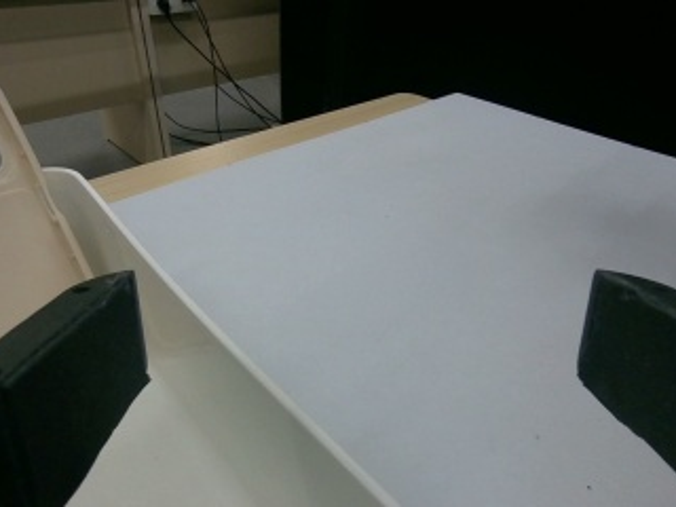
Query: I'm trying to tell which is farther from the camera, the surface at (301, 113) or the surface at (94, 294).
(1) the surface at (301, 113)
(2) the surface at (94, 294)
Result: (1)
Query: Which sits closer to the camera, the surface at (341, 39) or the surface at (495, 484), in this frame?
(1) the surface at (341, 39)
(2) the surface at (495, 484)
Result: (2)
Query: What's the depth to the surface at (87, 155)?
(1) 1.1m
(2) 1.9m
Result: (2)
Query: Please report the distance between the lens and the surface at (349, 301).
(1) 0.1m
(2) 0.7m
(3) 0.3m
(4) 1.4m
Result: (3)
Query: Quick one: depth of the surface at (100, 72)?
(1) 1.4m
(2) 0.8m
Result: (1)
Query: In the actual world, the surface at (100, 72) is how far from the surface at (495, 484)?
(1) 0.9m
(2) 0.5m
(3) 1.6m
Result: (3)
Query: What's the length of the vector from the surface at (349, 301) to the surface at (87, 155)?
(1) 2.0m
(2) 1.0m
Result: (1)
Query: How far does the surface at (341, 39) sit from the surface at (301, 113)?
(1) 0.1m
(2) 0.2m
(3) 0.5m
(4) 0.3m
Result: (4)
